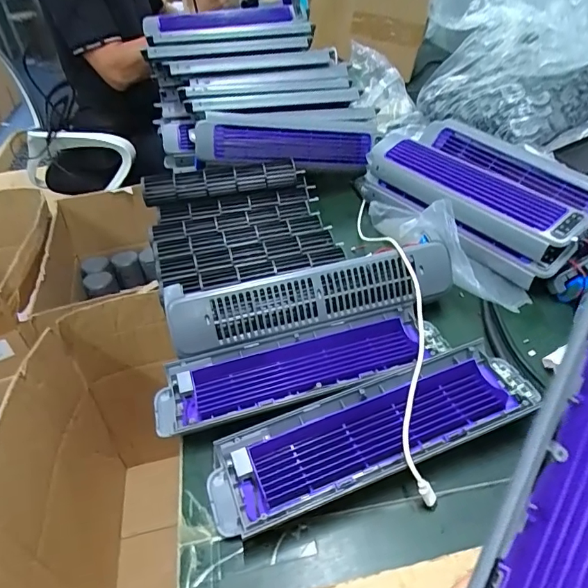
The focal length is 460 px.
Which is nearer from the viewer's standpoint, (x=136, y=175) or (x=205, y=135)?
(x=205, y=135)

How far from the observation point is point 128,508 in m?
1.013

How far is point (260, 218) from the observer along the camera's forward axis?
2.064ft

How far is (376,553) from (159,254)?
1.307 ft

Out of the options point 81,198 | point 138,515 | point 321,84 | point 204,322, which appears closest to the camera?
point 204,322

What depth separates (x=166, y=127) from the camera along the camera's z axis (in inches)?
30.14

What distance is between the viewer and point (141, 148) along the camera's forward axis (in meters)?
1.088

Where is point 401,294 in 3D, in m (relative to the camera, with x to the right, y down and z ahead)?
(0.116, 0.001, 0.492)

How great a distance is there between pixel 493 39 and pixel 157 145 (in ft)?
2.390

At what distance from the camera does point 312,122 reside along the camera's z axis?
0.671 meters

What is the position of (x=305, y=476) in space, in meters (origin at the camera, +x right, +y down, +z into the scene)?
(0.009, 0.146, 0.368)

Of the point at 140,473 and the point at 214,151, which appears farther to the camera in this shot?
the point at 140,473

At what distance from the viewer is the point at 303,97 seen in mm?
698

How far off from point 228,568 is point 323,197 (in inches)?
21.07

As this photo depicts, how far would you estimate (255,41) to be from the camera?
68.8cm

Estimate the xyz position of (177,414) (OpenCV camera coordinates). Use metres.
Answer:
(-0.109, 0.112, 0.428)

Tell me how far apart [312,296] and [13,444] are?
1.723ft

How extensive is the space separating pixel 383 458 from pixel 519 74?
63.1 cm

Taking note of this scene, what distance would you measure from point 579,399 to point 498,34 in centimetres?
69.7

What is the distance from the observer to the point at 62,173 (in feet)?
3.917

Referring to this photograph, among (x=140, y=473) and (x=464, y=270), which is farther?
(x=140, y=473)

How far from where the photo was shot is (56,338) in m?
0.816

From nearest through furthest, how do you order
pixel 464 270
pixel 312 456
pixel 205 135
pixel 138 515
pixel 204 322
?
1. pixel 312 456
2. pixel 204 322
3. pixel 464 270
4. pixel 205 135
5. pixel 138 515
